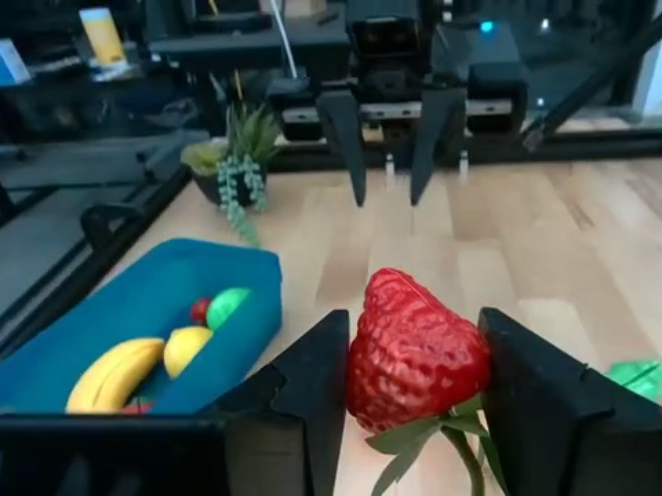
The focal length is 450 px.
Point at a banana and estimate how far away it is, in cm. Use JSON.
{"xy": [109, 380], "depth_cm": 31.7}
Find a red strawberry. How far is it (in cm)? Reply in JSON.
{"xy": [418, 360], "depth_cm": 8.5}
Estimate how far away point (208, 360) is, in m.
0.295
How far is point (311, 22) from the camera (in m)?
1.004
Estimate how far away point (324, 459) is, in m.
0.076
